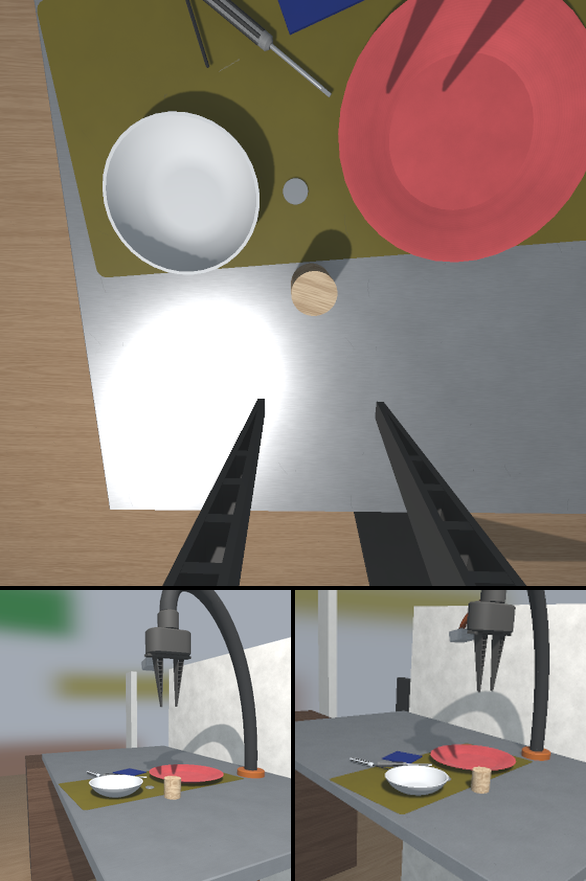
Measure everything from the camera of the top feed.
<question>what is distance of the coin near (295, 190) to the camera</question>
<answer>31.6 centimeters</answer>
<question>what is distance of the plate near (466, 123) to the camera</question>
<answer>30.0 centimeters</answer>
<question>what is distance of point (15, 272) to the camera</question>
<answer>128.0 centimeters</answer>
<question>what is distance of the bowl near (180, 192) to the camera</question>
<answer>31.3 centimeters</answer>
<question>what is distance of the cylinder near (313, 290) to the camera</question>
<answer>29.2 centimeters</answer>
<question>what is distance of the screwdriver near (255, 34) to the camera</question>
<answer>27.3 centimeters</answer>
